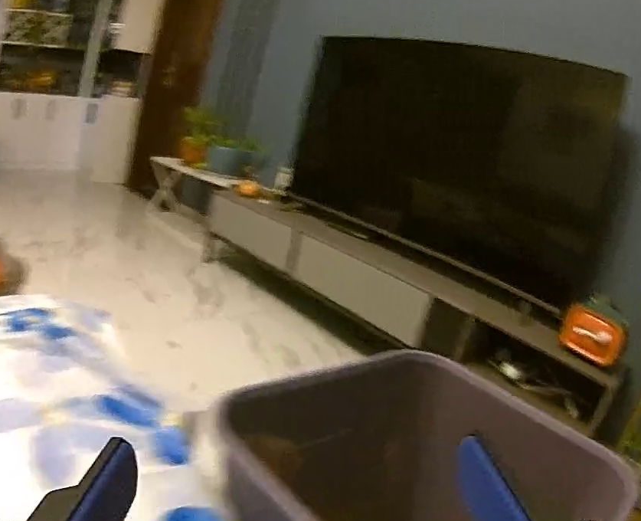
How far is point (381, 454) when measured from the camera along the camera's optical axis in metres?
0.389

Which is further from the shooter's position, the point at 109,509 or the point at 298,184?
the point at 298,184

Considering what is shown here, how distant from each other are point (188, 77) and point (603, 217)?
3.183m

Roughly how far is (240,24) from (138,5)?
1.623 metres

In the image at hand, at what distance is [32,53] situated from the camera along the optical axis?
12.179 feet

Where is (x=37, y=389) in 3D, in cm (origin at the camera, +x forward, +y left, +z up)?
(24.9, 17.9, -7.7)

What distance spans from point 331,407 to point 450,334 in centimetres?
115.5

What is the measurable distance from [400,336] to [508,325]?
379 millimetres

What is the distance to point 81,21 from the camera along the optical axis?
12.766ft

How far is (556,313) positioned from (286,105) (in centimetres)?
186.3

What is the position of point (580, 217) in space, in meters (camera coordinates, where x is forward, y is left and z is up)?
(1.335, -0.831, 0.162)

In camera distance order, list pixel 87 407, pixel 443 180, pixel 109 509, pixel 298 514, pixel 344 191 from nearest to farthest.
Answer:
pixel 109 509, pixel 298 514, pixel 87 407, pixel 443 180, pixel 344 191

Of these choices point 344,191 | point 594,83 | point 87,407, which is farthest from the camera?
point 344,191

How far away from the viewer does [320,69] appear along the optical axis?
7.003 ft

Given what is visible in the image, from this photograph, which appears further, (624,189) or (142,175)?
(142,175)

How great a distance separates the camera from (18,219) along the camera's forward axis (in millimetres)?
2441

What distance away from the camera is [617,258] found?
4.494 ft

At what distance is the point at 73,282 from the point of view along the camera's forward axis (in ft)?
5.877

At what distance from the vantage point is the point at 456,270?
1.774 metres

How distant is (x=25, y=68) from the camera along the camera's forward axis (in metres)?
3.722

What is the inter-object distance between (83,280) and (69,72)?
3.387m

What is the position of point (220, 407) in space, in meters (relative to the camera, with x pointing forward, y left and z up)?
(0.260, 0.059, -0.086)

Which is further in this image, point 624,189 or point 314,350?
point 314,350
